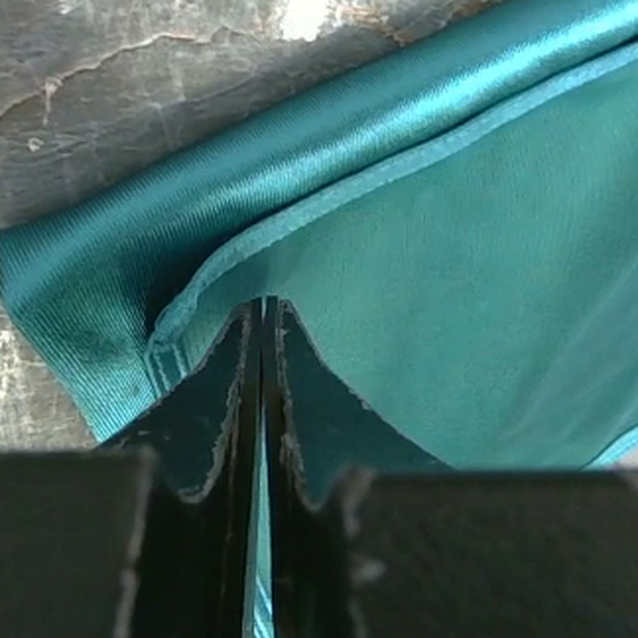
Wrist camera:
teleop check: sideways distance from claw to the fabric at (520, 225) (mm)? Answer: right 63
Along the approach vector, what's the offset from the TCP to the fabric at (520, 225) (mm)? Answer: 39
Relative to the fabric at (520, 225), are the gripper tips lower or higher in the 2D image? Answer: lower
